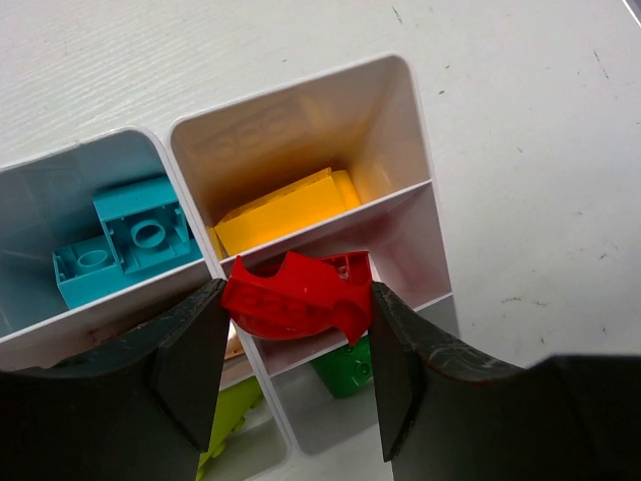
Prompt: Between the spot at pixel (133, 161) and the spot at pixel (393, 248), which is at greater depth?
Response: spot at pixel (393, 248)

Prompt: Which one's nearer, the spot at pixel (386, 347) or the spot at pixel (232, 373)?
Response: spot at pixel (386, 347)

Prompt: Under 210 mm from the camera, the spot at pixel (223, 340)? True or false?
Response: true

